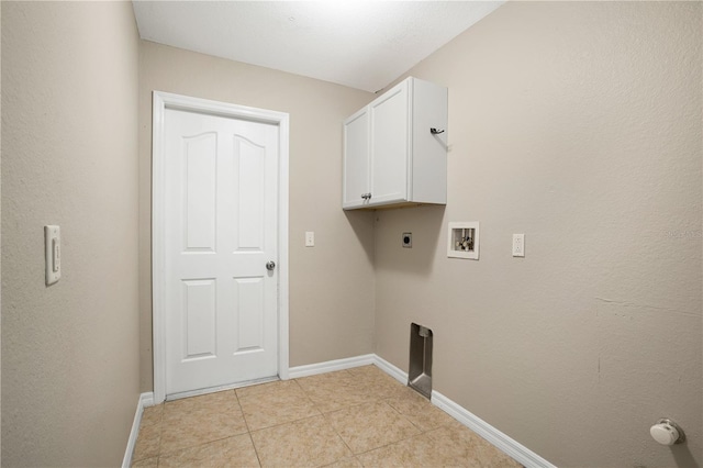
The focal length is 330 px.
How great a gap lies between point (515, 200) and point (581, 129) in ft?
1.41

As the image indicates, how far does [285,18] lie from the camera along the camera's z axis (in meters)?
1.94

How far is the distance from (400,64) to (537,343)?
2.09 meters

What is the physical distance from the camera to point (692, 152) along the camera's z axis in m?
1.13

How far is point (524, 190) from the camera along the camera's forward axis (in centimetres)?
169

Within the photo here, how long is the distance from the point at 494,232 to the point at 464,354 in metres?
0.79

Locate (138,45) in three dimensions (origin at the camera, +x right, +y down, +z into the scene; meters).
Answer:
(-1.38, -1.23, 2.13)

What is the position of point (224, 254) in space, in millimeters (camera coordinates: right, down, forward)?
(-941, 151, 2430)

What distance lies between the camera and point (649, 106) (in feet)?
4.07

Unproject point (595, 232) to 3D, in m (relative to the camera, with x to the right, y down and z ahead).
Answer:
(1.04, -0.01, 1.40)

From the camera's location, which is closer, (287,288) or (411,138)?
(411,138)

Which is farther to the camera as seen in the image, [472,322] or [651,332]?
[472,322]

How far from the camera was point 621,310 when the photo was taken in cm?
132

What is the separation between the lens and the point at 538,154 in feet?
5.32

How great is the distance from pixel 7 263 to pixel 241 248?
196 centimetres

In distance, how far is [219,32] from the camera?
6.82 ft

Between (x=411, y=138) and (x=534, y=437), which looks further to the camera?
(x=411, y=138)

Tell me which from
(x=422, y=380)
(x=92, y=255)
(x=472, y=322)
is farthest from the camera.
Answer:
(x=422, y=380)

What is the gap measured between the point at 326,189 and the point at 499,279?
5.00 ft

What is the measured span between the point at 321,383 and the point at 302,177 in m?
1.63

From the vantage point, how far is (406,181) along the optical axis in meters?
2.02

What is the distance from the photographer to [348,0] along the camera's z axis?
179 cm

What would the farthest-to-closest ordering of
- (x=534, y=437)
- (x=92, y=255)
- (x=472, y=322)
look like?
(x=472, y=322) → (x=534, y=437) → (x=92, y=255)
